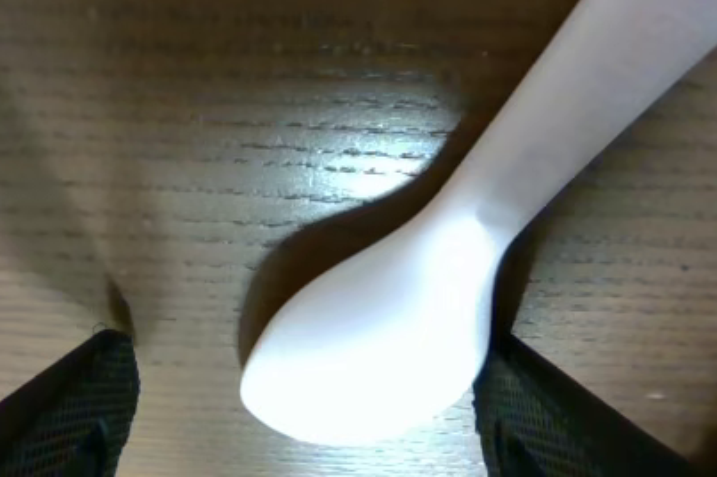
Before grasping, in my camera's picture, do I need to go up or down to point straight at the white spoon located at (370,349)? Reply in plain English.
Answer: Move up in the image.
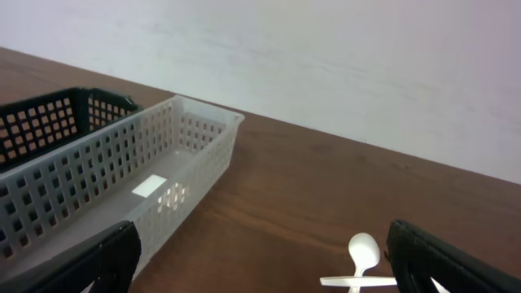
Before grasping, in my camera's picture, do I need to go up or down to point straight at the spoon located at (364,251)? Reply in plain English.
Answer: Move down in the image.
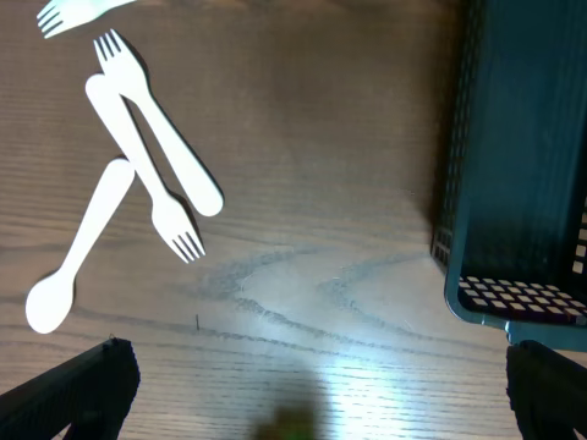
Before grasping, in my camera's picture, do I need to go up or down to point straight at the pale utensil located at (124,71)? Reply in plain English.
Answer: Move up in the image.
